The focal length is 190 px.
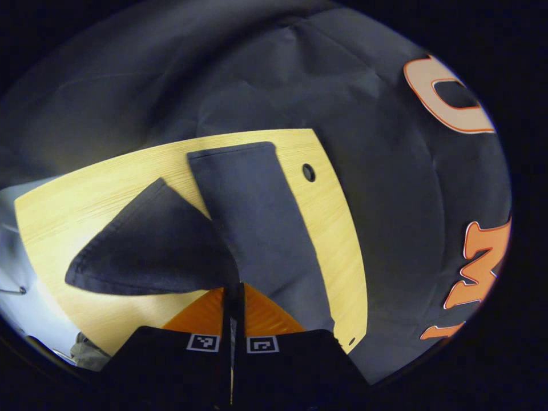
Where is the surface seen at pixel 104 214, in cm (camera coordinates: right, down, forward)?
(-24.5, 1.3, 18.2)

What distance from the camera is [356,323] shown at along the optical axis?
21.87 inches

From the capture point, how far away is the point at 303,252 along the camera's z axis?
43.4cm

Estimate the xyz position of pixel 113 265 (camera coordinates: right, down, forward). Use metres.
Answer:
(-0.185, 0.082, 0.141)

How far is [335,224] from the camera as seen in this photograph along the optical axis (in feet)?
1.824

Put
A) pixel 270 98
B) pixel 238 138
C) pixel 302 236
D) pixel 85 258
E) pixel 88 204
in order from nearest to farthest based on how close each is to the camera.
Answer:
pixel 85 258 < pixel 88 204 < pixel 238 138 < pixel 302 236 < pixel 270 98

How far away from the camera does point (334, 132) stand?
1.869ft

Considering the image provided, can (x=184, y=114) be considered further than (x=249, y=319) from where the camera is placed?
Yes

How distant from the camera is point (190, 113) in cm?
62.0

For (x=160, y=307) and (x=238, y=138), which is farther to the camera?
(x=238, y=138)

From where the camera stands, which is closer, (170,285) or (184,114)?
(170,285)

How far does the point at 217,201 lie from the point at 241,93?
52.8cm

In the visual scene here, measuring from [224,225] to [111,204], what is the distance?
0.200 metres

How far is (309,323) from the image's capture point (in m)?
0.391

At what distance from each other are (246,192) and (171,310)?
28.2cm

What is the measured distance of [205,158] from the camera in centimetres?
31.0

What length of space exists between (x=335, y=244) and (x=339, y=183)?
245 mm

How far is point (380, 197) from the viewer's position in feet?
1.685

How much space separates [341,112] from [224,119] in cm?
45.4

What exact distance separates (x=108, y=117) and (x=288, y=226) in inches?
26.05

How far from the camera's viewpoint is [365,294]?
2.068ft

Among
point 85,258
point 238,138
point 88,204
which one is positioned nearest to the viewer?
point 85,258

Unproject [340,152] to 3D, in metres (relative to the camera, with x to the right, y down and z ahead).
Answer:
(0.240, -0.206, 0.588)
